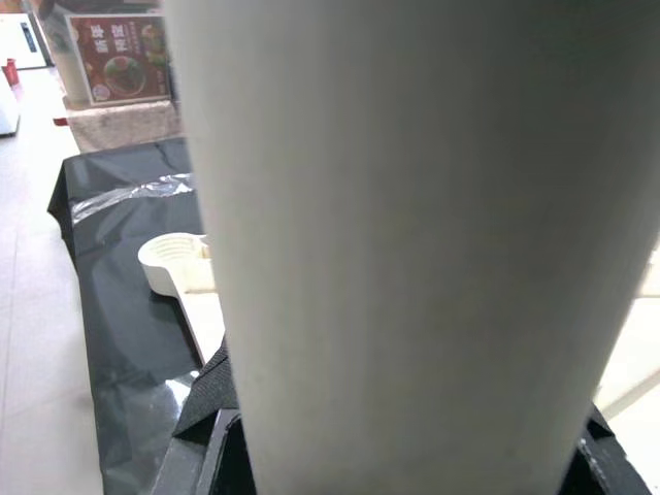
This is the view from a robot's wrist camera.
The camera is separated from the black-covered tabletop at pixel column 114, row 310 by 13.6 inches.
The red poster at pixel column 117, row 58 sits 37.3 inches from the camera.
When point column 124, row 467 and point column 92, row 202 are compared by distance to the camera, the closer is point column 124, row 467.
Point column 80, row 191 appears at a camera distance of 21.7 inches.
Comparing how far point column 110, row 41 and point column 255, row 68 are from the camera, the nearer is point column 255, row 68.
